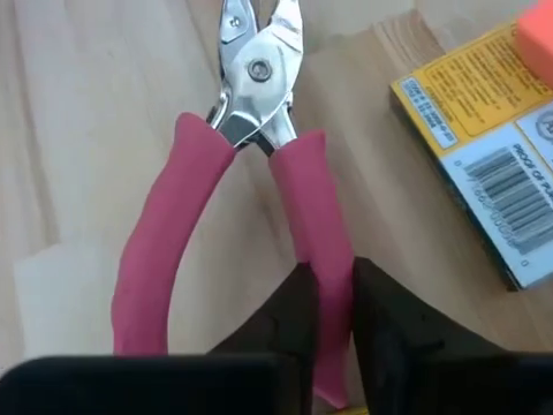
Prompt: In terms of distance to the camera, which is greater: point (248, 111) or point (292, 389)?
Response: point (248, 111)

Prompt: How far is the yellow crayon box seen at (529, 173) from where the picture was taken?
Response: 0.100 meters

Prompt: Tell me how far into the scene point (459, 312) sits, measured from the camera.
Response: 0.105 meters

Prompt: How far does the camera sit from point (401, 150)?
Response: 0.122 meters

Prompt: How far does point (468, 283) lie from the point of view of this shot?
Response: 0.107 meters

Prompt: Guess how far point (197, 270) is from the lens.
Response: 0.129 meters

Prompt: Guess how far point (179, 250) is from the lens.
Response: 0.098 meters

